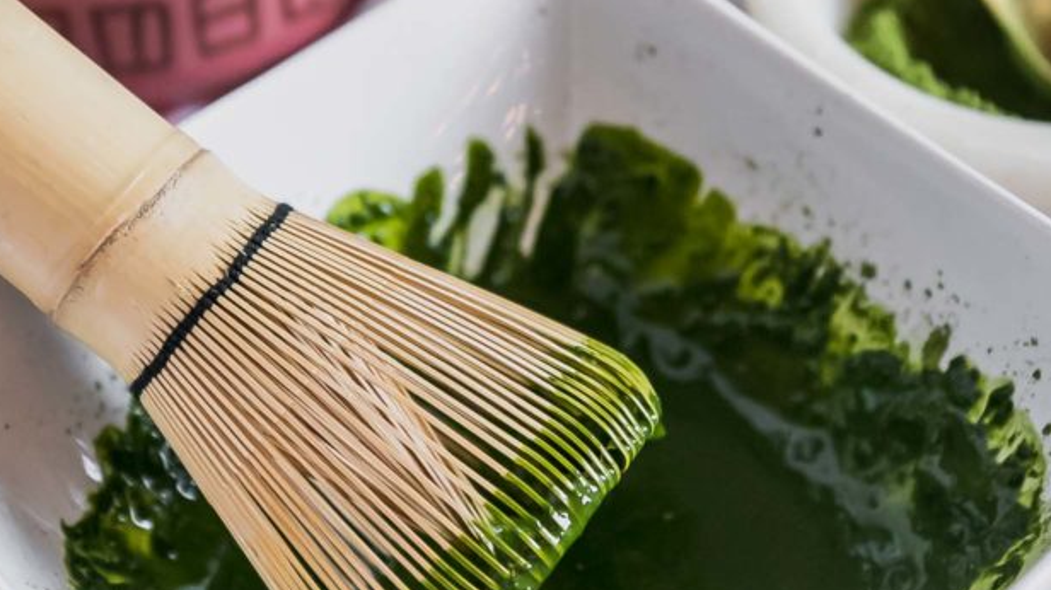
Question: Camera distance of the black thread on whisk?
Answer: Somewhere near 37.5cm.

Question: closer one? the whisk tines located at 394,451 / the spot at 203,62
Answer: The whisk tines located at 394,451 is nearer the lens.

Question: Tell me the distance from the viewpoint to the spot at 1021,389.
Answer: Estimated at 39.8cm.

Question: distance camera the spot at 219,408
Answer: 37.5cm from the camera.

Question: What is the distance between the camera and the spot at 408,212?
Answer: Around 43.1cm.

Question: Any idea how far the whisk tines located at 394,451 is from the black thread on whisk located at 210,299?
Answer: It comes to 2.8cm.

